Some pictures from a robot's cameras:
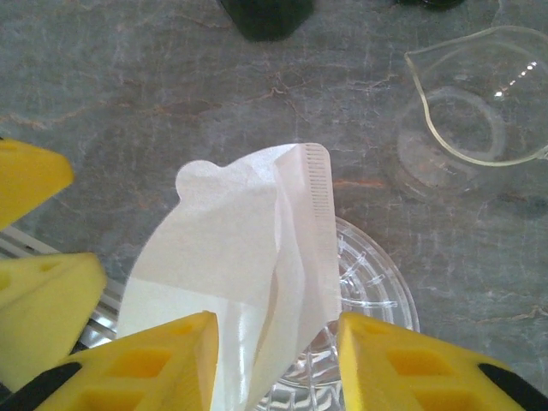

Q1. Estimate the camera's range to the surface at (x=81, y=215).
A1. About 36.6cm

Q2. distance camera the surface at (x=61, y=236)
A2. About 37.1cm

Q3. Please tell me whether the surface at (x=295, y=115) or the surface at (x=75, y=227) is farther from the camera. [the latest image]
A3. The surface at (x=75, y=227)

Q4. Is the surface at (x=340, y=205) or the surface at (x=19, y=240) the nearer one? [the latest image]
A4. The surface at (x=340, y=205)

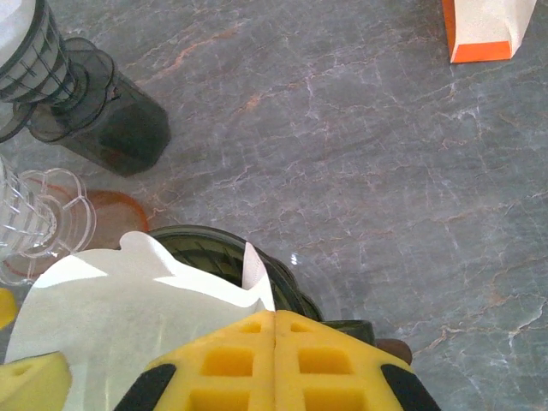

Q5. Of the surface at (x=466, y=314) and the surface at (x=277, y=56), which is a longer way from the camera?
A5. The surface at (x=277, y=56)

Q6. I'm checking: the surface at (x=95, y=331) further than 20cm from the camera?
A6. No

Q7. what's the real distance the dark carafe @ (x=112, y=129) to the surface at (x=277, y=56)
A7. About 18.7cm

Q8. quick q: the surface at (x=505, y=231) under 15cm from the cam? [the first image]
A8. No

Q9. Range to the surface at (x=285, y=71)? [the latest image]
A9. About 35.6cm

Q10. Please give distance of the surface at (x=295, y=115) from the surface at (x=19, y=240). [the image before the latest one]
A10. About 34.7cm

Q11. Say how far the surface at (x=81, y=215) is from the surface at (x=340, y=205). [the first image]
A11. About 28.0cm

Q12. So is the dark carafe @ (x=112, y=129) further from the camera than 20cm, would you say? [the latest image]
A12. Yes

